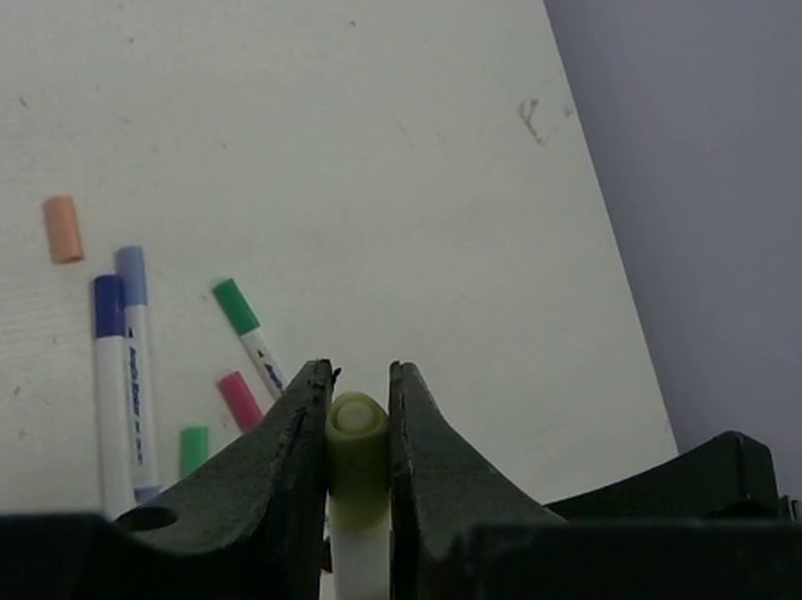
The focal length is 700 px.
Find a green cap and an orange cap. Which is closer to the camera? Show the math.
Green cap: at (238, 311), depth ≈ 38.0 cm
Orange cap: at (63, 229), depth ≈ 32.5 cm
Compare the depths: 32.5 < 38.0
Answer: orange cap
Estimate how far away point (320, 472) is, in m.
0.111
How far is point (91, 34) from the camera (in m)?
0.368
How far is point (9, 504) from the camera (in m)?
0.290
